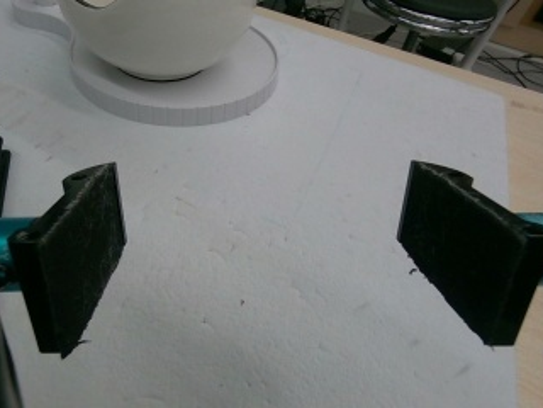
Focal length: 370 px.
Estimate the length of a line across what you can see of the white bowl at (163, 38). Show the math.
Actual size ≈ 10.5 cm
Opposite edges: (77, 39), (236, 39)
Size in pixels = 236 - 77 = 159 px
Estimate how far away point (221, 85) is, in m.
0.27
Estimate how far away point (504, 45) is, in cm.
212.0
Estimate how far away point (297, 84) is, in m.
0.31
